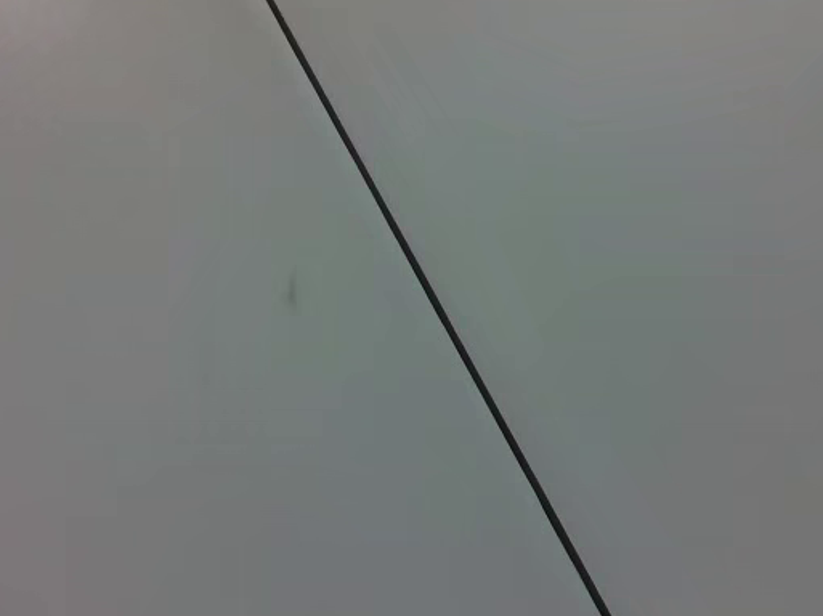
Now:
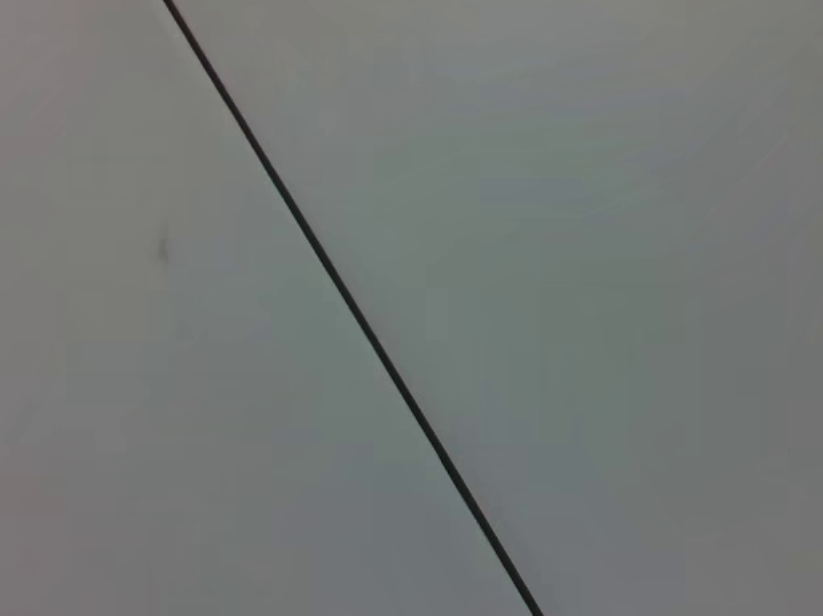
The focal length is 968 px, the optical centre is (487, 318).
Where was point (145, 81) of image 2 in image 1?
[280, 136]
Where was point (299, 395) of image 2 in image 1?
[411, 436]
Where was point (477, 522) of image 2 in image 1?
[576, 567]
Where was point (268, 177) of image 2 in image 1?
[389, 229]
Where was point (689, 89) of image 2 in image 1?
[795, 155]
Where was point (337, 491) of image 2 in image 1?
[444, 529]
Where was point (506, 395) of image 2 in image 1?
[607, 446]
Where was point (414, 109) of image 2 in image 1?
[527, 169]
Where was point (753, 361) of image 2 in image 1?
out of view
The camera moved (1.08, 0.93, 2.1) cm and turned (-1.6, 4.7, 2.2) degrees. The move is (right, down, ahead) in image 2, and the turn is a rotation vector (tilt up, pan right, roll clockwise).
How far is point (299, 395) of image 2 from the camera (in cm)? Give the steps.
Same point in image 1: (411, 436)
Lens distortion: small
With the camera's turn undone = (411, 436) rotated by (1.6, -4.7, -2.2) degrees = (335, 414)
Parallax in x = 335 − 299 = 36 px
Pixels from centre = 335 − 487 = -152 px
Depth = (focal length × move right − pixels from centre × move ahead) ÷ parallax = (968 × 1.08 − (-152) × 2.1) ÷ 36 = (1045.44 − (-319.2)) ÷ 36 = 1364.64 ÷ 36 = 37.9 cm
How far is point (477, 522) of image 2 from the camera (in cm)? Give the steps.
Same point in image 1: (576, 567)
Lens distortion: small
With the camera's turn undone = (576, 567) rotated by (1.6, -4.7, -2.2) degrees = (505, 535)
Parallax in x = 505 − 477 = 28 px
Pixels from centre = 505 − 487 = 18 px
Depth = (focal length × move right − pixels from centre × move ahead) ÷ parallax = (968 × 1.08 − 18 × 2.1) ÷ 28 = (1045.44 − 37.8) ÷ 28 = 1007.64 ÷ 28 = 36.0 cm
